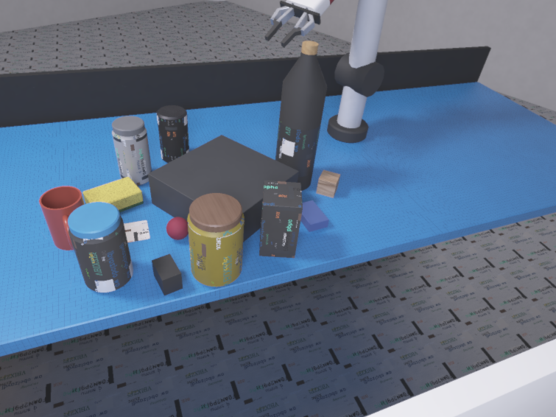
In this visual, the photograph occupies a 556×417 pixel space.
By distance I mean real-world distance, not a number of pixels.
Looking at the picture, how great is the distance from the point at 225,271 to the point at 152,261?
12.2cm

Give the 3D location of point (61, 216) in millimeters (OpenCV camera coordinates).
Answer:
(-360, 14, 672)

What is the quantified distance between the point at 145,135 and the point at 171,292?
340 mm

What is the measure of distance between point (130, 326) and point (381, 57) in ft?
4.008

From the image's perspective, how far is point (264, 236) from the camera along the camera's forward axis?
0.717m

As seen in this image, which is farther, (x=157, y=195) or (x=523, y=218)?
(x=523, y=218)

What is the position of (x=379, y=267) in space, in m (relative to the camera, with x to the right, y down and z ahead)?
(0.418, 0.241, 1.676)

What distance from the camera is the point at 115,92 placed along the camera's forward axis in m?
1.077

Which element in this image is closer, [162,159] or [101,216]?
[101,216]

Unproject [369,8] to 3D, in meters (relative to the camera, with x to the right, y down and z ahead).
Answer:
(0.203, -0.445, 0.901)

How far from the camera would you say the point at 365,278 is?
5.313 ft

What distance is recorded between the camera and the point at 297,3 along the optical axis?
2.624 ft

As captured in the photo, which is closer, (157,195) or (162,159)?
(157,195)

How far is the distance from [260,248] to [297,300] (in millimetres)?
823

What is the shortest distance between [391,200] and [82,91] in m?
0.822

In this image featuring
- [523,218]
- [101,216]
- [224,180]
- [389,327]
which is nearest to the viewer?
[101,216]

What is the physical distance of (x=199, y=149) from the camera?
34.30 inches

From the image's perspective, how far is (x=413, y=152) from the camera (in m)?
1.094

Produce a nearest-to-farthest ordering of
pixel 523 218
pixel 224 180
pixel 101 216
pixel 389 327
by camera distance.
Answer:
pixel 101 216 < pixel 224 180 < pixel 523 218 < pixel 389 327

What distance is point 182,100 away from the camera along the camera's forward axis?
1.161m

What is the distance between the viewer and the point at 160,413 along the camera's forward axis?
115.9cm

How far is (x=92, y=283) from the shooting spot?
0.639m

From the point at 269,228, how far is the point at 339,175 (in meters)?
0.273
